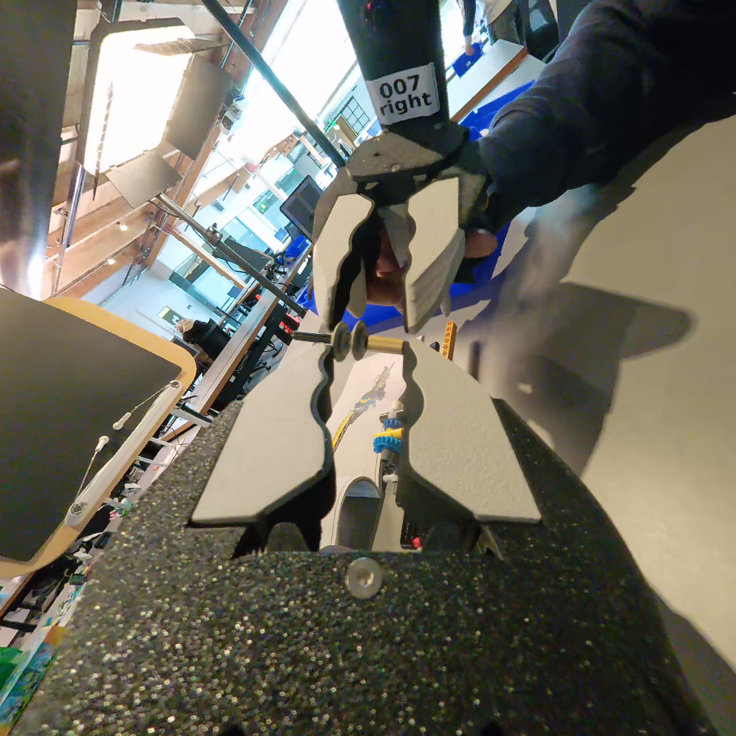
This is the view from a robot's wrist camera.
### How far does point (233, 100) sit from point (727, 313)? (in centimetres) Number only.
645.8

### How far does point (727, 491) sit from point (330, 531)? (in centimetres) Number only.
21.8

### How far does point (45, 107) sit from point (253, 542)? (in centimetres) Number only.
329.1

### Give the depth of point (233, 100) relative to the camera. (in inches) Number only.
184.5

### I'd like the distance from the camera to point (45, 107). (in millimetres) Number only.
1985

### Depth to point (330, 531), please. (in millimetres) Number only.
231

